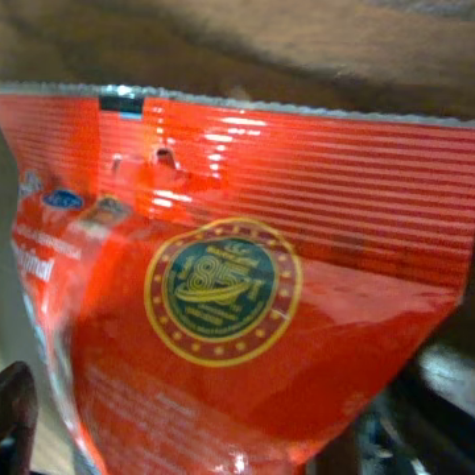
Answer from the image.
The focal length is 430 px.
The packet seen at [243, 231] left of the gripper?
=> Nope.
